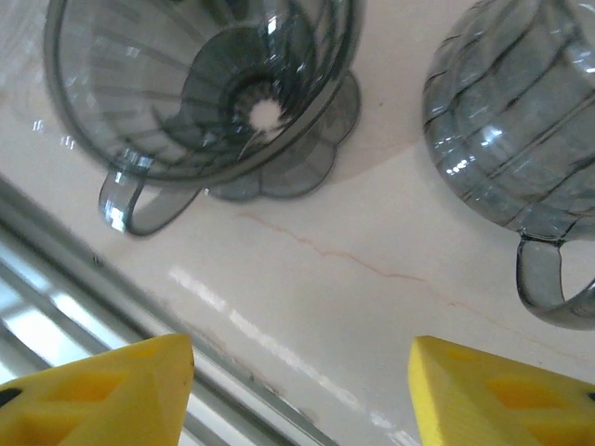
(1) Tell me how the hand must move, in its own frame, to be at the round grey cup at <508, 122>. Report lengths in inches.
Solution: right 2.5, up 2.0, forward 1.8
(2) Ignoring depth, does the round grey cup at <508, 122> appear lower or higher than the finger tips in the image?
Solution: higher
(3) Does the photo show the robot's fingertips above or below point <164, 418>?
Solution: above
